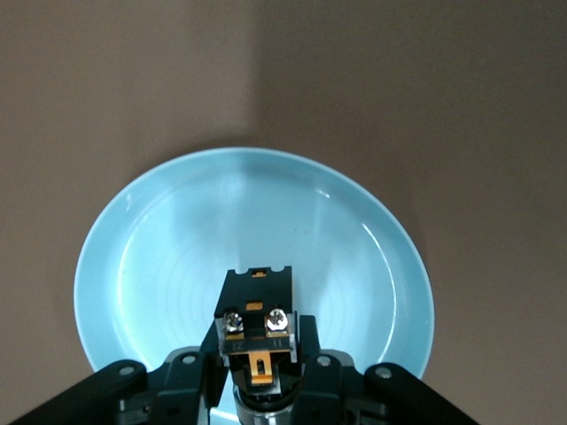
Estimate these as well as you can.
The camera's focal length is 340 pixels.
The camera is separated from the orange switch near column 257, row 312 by 4.8 inches.
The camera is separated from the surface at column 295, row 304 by 7.2 inches.
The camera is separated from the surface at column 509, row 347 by 7.4 inches.
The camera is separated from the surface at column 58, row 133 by 6.8 inches.
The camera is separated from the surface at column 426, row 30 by 5.8 inches.
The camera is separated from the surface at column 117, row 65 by 6.4 inches.
